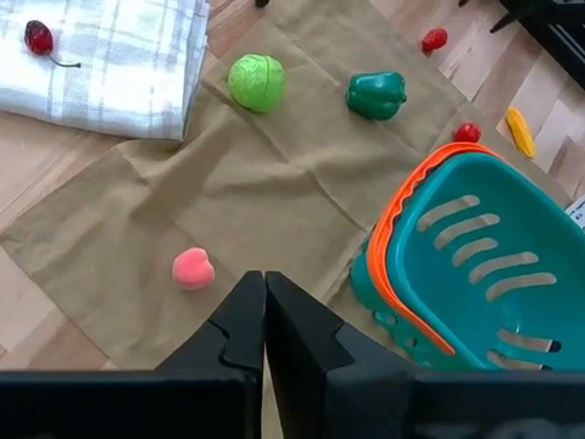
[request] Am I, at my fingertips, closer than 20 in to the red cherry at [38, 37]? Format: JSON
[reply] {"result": true}
